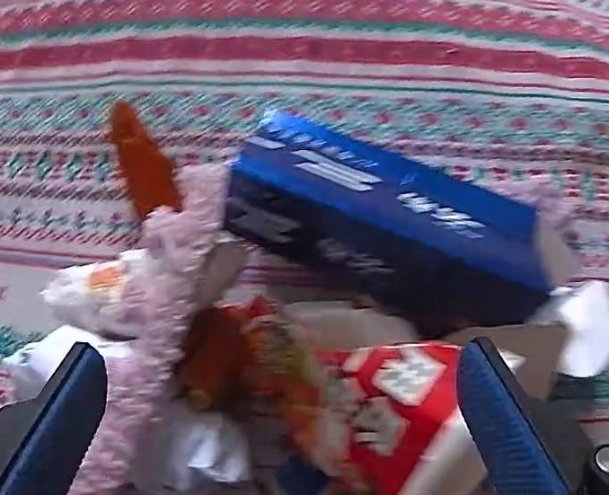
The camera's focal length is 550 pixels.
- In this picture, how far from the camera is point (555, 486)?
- 0.074 m
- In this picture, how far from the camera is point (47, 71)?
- 0.272 m
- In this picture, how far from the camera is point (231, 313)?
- 0.180 m
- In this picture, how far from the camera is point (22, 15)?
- 0.282 m
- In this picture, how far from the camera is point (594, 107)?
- 0.243 m
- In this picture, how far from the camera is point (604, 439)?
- 0.196 m
